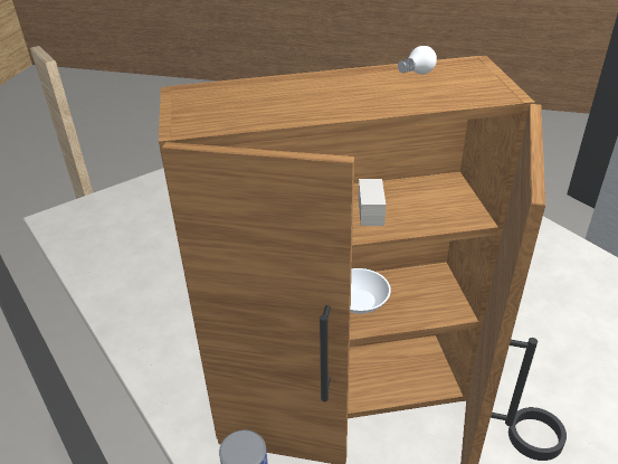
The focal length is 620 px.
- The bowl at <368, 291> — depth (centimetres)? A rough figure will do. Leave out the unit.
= 109
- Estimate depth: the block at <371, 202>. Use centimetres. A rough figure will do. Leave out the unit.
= 91
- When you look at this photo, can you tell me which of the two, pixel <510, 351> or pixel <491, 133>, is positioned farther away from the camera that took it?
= pixel <510, 351>
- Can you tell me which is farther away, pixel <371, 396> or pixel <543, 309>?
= pixel <543, 309>
